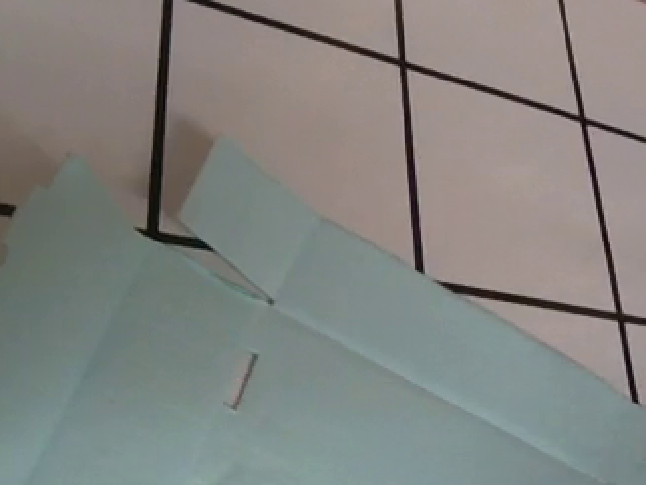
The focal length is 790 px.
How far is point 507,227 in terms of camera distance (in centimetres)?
32.1

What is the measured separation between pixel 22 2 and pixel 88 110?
0.04m

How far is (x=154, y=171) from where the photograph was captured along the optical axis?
0.854 ft

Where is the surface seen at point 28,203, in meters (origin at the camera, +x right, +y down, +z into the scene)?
(-0.087, -0.011, 0.237)

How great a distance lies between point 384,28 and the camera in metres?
0.34

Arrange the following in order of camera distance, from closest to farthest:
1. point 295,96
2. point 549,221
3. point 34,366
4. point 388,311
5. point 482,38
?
point 34,366 → point 388,311 → point 295,96 → point 549,221 → point 482,38

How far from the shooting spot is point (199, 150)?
27.2 cm

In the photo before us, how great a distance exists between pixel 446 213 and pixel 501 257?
1.14 inches

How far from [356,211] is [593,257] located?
116mm

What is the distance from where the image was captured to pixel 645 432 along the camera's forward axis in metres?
0.31

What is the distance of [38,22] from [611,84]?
27.2 centimetres

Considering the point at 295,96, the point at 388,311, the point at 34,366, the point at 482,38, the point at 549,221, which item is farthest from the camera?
the point at 482,38

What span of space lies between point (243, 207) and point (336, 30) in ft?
0.32

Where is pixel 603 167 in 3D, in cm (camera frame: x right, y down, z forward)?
(13.1, -3.5, 36.6)

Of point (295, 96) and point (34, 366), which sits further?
point (295, 96)

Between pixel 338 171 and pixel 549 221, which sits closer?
pixel 338 171

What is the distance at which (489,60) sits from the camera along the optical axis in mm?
361

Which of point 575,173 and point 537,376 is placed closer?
point 537,376

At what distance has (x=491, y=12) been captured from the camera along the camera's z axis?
1.234 feet

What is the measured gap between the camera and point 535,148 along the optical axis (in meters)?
0.35

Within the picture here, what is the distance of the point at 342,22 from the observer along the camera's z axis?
32.9 centimetres

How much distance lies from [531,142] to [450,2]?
0.247ft

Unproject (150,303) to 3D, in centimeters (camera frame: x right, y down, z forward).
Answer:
(-5.2, 1.9, 24.0)
